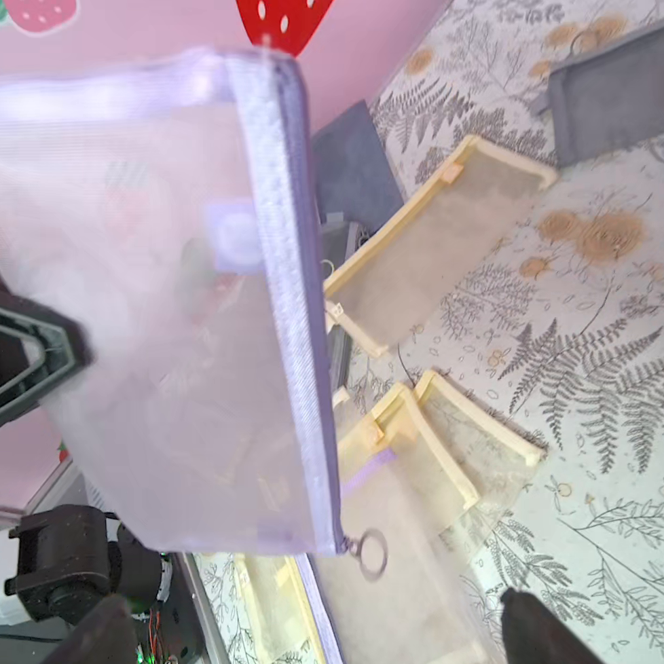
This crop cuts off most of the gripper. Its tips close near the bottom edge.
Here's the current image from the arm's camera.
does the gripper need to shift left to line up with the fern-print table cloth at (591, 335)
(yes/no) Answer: No
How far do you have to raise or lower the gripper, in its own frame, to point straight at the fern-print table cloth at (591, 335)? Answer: Shift 4.4 cm down.
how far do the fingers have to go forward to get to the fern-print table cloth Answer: 25.1 cm in the pointing direction.
